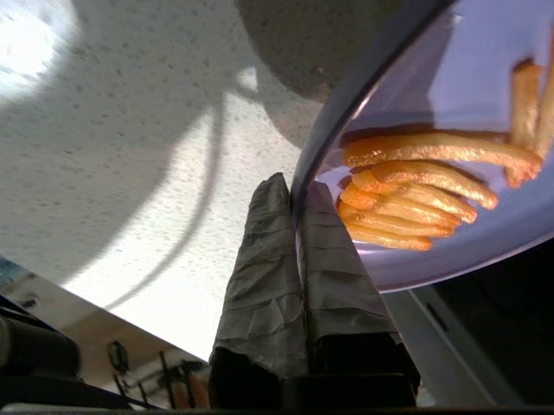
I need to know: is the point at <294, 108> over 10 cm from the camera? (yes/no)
Yes

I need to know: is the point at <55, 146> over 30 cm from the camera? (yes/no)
No

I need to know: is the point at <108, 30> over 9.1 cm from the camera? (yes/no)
Yes

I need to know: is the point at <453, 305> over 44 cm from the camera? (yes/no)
No

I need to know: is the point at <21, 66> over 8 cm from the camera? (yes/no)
Yes

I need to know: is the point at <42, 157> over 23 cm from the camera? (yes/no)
No

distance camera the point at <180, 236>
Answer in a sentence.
The distance between the camera and the point at <180, 236> comes out to 26.2 cm.

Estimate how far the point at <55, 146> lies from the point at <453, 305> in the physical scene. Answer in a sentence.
Measured in 3D, the distance from the point at <453, 305> to the point at <55, 146> is 25.0 cm.

